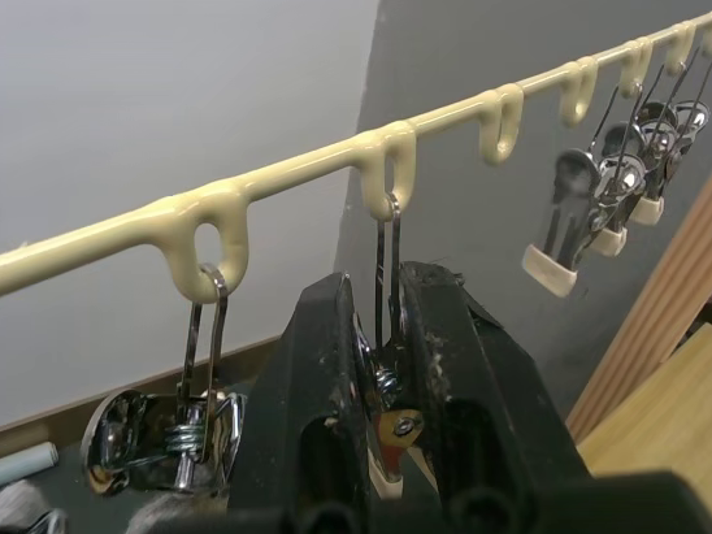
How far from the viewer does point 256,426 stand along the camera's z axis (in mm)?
68

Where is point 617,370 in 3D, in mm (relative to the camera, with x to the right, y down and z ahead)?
(244, 96, 484)

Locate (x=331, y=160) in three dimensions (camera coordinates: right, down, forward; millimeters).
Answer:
(-4, -21, 99)

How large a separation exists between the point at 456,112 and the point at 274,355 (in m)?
0.078

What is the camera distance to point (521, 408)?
66 millimetres

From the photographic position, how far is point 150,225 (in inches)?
3.30

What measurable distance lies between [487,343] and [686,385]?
453mm

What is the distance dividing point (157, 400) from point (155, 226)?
0.150 feet

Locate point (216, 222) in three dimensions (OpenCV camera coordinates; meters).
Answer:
(-0.025, -0.008, 0.091)

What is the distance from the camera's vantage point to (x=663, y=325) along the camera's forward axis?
450mm

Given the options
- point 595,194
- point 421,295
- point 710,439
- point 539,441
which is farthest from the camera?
point 710,439

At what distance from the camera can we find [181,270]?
90 millimetres

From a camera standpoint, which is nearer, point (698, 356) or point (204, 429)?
point (204, 429)

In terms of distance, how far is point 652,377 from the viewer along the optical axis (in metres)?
0.438

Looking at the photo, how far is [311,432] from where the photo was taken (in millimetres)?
66

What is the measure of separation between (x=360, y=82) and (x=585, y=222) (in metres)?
0.845

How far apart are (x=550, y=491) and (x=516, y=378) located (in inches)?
0.78

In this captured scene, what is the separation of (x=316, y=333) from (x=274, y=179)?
0.099ft

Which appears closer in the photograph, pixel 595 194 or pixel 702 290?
pixel 595 194

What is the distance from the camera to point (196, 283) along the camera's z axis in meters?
0.091

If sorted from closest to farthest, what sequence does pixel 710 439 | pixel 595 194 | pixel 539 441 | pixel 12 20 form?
pixel 539 441
pixel 595 194
pixel 710 439
pixel 12 20

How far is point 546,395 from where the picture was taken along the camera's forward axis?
0.068 metres

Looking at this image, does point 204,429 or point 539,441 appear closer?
point 539,441
